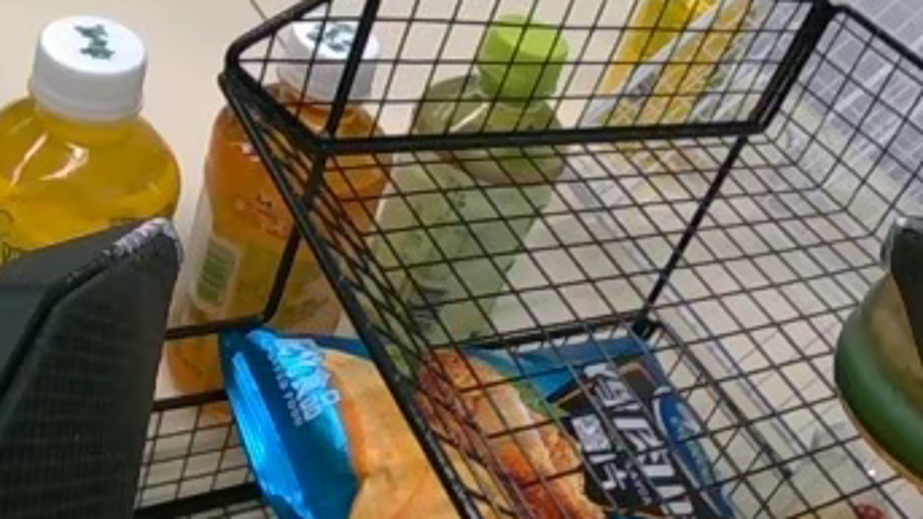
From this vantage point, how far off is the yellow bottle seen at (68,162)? 30.2 cm
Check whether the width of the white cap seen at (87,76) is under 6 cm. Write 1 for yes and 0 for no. 1
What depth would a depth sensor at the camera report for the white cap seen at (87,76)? 29.6 cm
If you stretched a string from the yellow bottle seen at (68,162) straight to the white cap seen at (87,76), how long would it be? 2.6 cm
